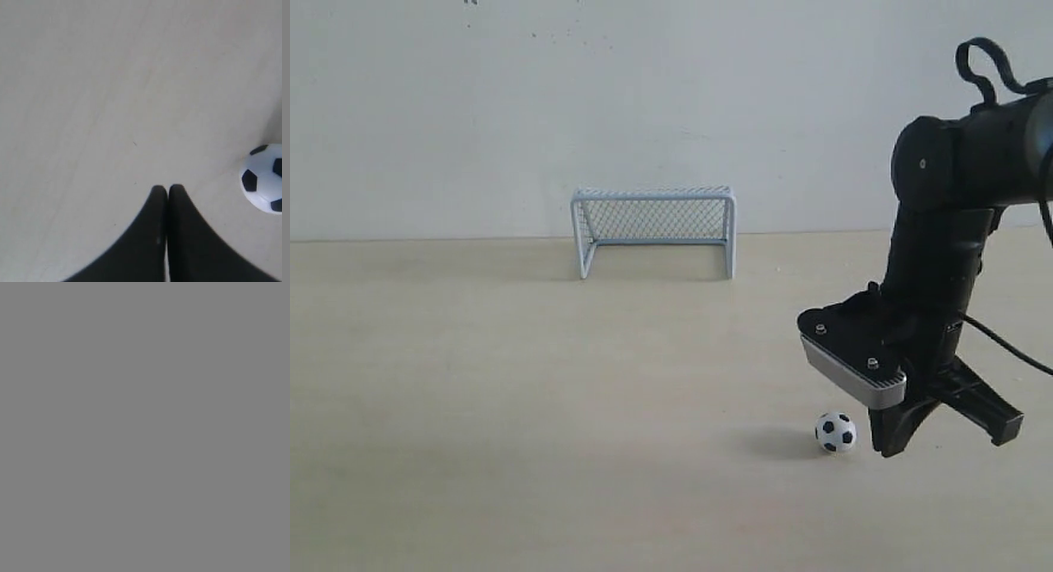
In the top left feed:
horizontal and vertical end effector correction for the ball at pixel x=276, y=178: right 0.050 m, up 0.004 m
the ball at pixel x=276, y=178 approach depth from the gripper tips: 0.015 m
